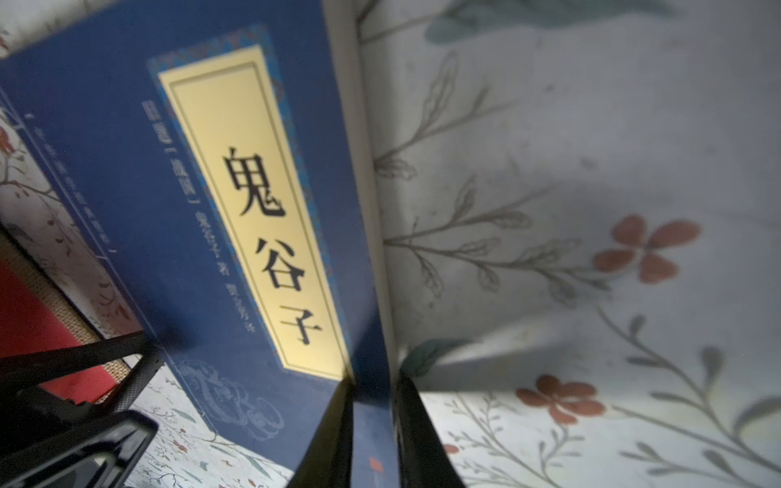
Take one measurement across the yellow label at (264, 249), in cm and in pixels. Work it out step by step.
Physical size ≈ 9.1 cm
Endpoints: (208, 59), (301, 372)
Size in the image = √((301 - 208)² + (372 - 59)²) = 327 px
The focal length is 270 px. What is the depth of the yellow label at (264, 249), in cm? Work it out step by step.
Distance from the camera = focal length · physical size / size in the image = 270 · 9.1 / 327 = 7.5 cm
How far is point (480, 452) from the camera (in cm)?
9.9
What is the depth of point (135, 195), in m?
0.09
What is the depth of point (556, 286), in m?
0.06
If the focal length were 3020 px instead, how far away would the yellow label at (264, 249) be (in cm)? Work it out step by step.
Distance from the camera = focal length · physical size / size in the image = 3020 · 9.1 / 327 = 84.0 cm
